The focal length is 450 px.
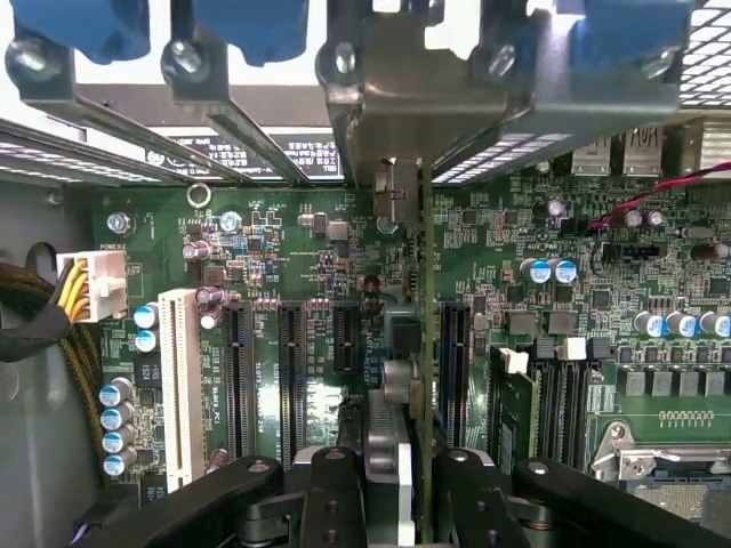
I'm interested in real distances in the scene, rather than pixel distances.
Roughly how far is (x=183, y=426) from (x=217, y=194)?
8.6 cm

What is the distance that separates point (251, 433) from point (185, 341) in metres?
0.045

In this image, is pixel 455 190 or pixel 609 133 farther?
pixel 455 190

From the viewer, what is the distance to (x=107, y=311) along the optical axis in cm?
15.5

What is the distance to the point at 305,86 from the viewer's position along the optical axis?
16.6cm

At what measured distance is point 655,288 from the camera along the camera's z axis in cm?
17.3

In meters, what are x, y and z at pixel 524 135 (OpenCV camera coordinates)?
(0.026, -0.024, 0.074)

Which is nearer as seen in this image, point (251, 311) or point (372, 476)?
point (372, 476)

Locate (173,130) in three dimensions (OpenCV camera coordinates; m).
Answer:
(-0.072, -0.056, 0.167)

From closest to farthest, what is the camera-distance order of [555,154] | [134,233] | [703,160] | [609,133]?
1. [609,133]
2. [555,154]
3. [703,160]
4. [134,233]

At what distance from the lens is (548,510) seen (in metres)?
0.092

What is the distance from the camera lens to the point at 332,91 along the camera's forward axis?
0.061 meters

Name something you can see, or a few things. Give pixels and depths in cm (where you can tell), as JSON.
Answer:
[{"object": "memory sockets", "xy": [560, 400], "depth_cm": 17.4}, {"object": "gpu", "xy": [414, 285]}, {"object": "green motherboard", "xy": [308, 274], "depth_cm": 17.0}]

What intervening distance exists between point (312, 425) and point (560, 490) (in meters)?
0.105

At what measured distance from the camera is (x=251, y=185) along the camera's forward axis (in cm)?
16.7

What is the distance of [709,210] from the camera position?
17.0 cm

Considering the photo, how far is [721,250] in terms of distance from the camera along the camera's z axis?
16.0cm

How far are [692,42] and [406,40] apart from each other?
6.6 cm
